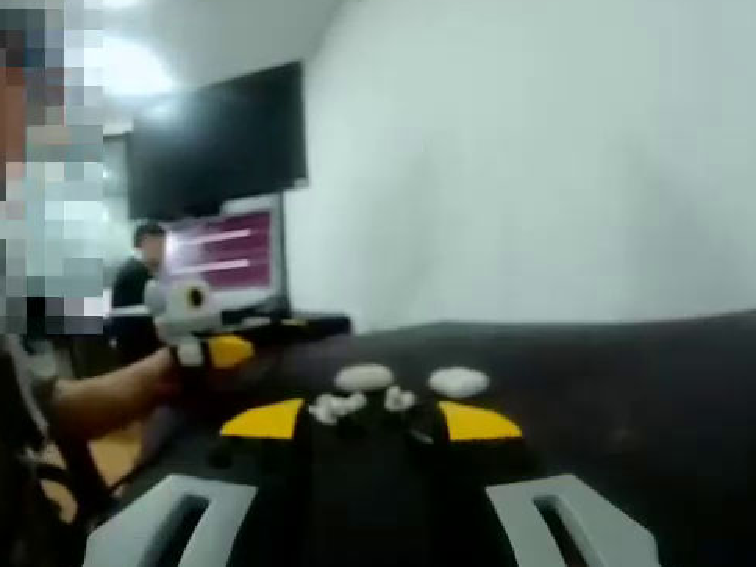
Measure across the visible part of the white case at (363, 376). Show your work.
Real size ~ 6.5 cm
Opposite edges: (334, 379), (392, 375)
Size in the image = sqrt((392 - 334)**2 + (379 - 375)**2) = 58 px
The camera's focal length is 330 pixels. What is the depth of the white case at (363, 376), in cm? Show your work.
Distance from the camera = focal length * real size / size in the image = 330 * 6.5 / 58 = 37.0 cm
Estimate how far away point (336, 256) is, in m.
1.616
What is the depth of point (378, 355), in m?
0.546
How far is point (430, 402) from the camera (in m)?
0.292
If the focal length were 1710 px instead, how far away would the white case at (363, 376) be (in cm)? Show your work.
Distance from the camera = focal length * real size / size in the image = 1710 * 6.5 / 58 = 191.6 cm
